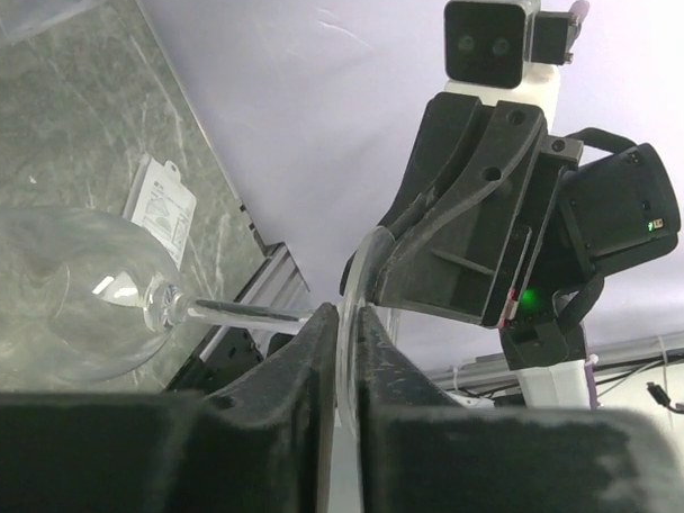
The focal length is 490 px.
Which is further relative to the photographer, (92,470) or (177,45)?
(177,45)

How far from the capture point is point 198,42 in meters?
0.628

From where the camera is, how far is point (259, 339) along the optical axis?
0.598 meters

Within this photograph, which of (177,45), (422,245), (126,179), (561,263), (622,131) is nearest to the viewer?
(422,245)

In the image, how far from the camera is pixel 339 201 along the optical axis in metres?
0.688

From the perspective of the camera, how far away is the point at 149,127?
0.531 meters

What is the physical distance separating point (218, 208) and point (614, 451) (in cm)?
61.0

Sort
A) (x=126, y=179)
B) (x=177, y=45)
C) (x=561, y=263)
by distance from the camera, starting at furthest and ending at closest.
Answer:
(x=177, y=45) > (x=126, y=179) > (x=561, y=263)

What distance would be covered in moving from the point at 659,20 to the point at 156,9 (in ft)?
1.934

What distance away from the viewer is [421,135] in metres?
0.224

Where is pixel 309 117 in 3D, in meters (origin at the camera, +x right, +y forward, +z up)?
(-0.041, 0.640, 0.182)

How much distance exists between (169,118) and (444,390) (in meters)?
0.560

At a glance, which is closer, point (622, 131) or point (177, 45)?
point (622, 131)

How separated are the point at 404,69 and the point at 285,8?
6.30 inches

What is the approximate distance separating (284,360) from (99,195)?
411 millimetres

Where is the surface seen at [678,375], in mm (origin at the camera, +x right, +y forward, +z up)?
(464, 637, -163)

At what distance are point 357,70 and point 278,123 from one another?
0.129 m

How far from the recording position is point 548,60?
0.233 metres

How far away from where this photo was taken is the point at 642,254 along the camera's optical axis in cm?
26.7

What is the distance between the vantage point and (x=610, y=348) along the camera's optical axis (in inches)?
27.03

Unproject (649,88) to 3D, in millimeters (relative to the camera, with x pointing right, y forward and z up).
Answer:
(352, 531, 192)

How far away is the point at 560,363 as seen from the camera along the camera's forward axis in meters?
0.351

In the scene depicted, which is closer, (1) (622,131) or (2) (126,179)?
(2) (126,179)
